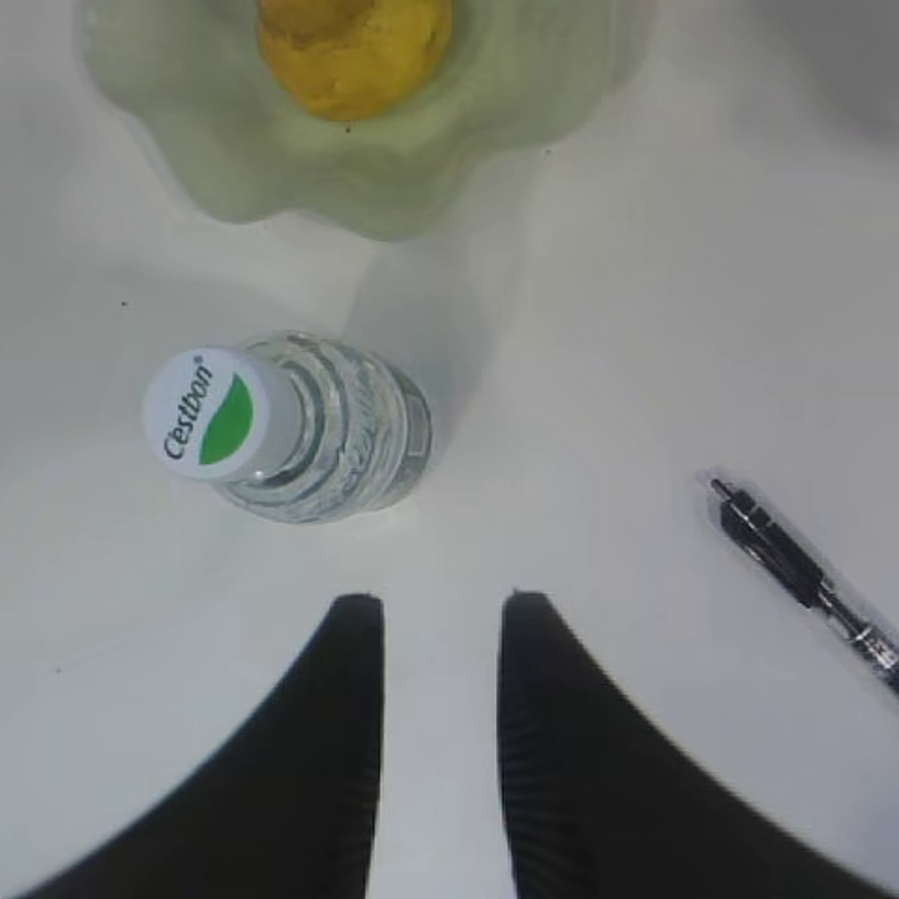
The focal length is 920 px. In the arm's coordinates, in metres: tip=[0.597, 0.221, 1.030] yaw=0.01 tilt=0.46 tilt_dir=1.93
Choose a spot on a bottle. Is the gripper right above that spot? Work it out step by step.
Bottle: at (300, 437)
Where the gripper would land: (538, 539)
Gap right in the picture ≈ -0.050 m
Gap up in the picture ≈ 0.033 m
Picture right, in the arm's axes = (cos(yaw), sin(yaw)) = (cos(0.01), sin(0.01)) = (1.000, 0.010)
Picture up, in the arm's axes = (-sin(yaw), cos(yaw)) = (-0.010, 1.000)
Move = gap right × picture right + gap up × picture up = -0.050 × (1.000, 0.010) + 0.033 × (-0.010, 1.000) = (-0.050, 0.033) m
Goal = tip + move = (0.597, 0.221) + (-0.050, 0.033) = (0.547, 0.254) m
Length of the move = √((-0.050)² + 0.033²) = 0.060 m
Lined up (within 0.02 m)? 0.060 ≥ 0.02, so no
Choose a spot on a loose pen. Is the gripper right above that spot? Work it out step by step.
Loose pen: at (856, 632)
Where the gripper would land: (538, 539)
Gap right in the picture ≈ 0.116 m
Gap up in the picture ≈ -0.031 m
Picture right, in the arm's axes = (cos(yaw), sin(yaw)) = (cos(0.01), sin(0.01)) = (1.000, 0.010)
Picture up, in the arm's axes = (-sin(yaw), cos(yaw)) = (-0.010, 1.000)
Move = gap right × picture right + gap up × picture up = 0.116 × (1.000, 0.010) + (-0.031) × (-0.010, 1.000) = (0.116, -0.030) m
Goal = tip + move = (0.597, 0.221) + (0.116, -0.030) = (0.713, 0.191) m
Length of the move = √(0.116² + (-0.030)²) = 0.120 m
Lined up (within 0.02 m)? 0.120 ≥ 0.02, so no
